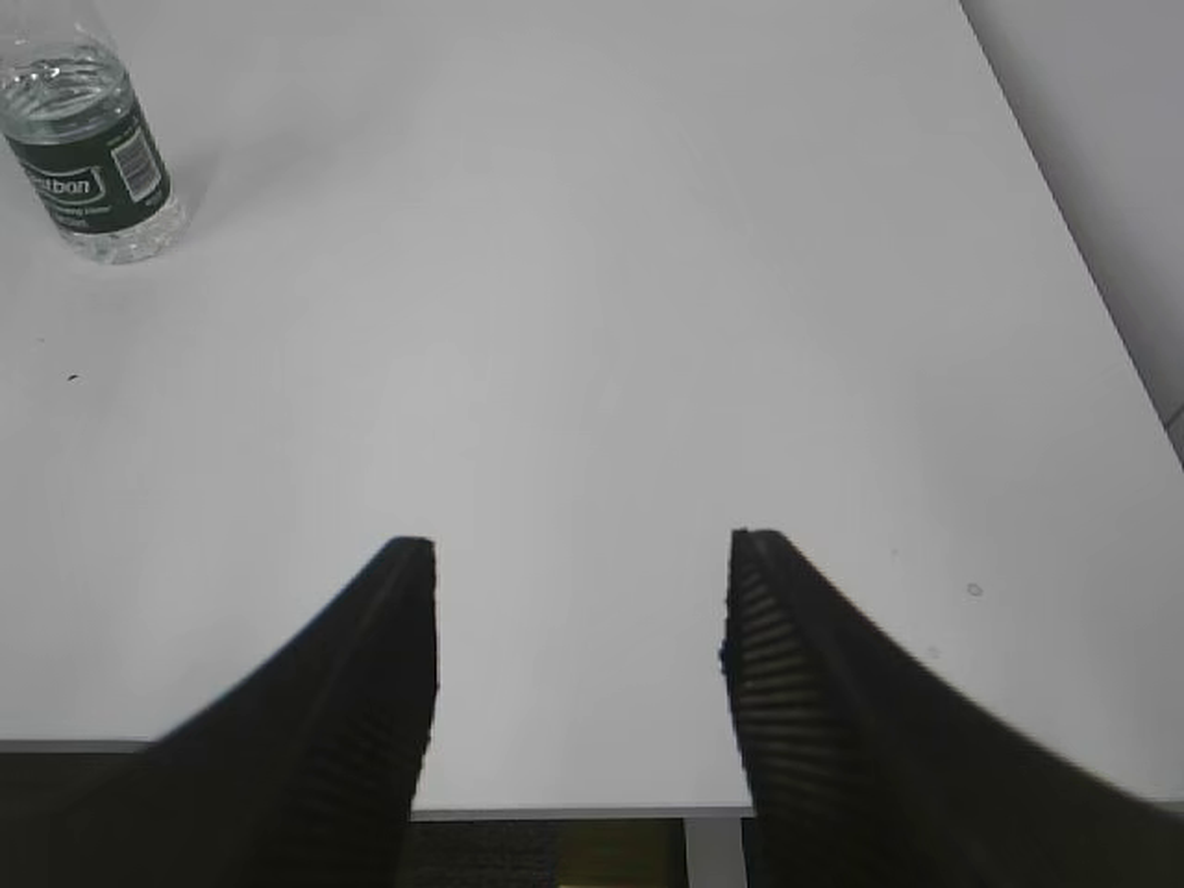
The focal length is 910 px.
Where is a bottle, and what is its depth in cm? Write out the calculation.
Position in the image: (91, 156)
Endpoints: (14, 156), (137, 101)
Size in pixels = √((137 − 14)² + (156 − 101)²) = 135 px
Physical size ≈ 6.1 cm
Depth = focal length × physical size ÷ size in pixels = 910 × 6.1 ÷ 135 = 41.1 cm
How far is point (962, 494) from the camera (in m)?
0.435
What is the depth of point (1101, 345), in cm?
50.3
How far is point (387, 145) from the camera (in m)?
0.553
